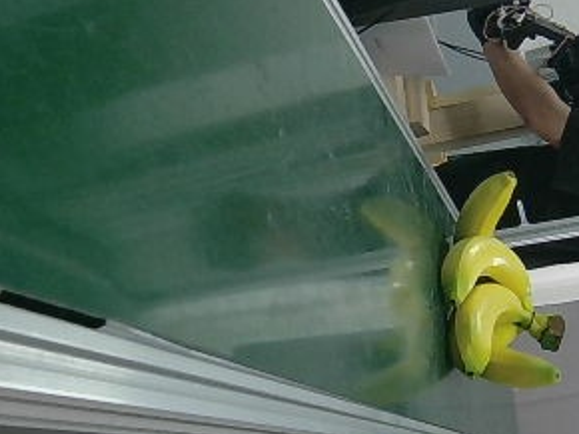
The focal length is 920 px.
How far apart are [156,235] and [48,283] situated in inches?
2.73

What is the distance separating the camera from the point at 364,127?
0.69 metres

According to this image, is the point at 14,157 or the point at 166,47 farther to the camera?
the point at 166,47

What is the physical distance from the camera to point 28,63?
0.23m

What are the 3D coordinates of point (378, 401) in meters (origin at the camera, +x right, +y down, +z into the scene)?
(0.057, 0.118, 0.584)

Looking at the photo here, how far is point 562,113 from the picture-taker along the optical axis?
188.4 cm

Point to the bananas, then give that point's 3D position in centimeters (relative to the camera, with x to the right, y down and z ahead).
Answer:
(482, 325), at (21.3, 12.0, 101.0)

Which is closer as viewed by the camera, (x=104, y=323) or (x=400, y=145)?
(x=104, y=323)

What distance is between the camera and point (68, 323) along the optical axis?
0.23m

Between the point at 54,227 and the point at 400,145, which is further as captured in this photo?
the point at 400,145

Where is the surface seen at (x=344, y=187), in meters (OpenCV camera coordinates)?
(0.035, -0.019, 0.587)

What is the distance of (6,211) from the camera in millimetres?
212

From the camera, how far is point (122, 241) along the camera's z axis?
0.26 meters

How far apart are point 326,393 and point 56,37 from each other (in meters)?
0.27

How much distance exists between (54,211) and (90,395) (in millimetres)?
47

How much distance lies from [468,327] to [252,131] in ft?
2.12

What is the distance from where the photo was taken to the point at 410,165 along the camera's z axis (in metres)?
0.88

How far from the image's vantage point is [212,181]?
0.34 metres
